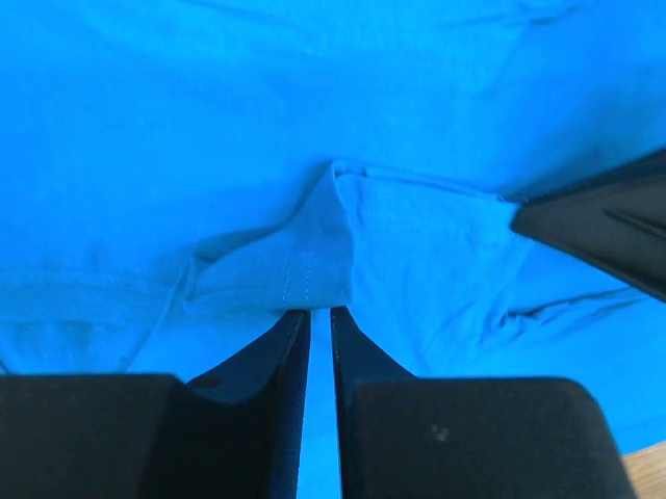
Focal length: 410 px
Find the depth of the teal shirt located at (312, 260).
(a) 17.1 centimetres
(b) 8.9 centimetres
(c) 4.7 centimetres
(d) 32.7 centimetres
(a)
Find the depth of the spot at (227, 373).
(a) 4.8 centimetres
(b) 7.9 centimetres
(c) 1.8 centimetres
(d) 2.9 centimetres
(b)
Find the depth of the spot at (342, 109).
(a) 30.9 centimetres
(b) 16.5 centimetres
(b)
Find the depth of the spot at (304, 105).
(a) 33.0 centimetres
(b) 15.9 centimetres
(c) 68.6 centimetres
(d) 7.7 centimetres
(b)
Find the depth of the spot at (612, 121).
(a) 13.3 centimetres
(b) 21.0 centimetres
(b)
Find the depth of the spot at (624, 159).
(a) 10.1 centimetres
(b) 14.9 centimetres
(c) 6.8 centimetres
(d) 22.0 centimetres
(d)
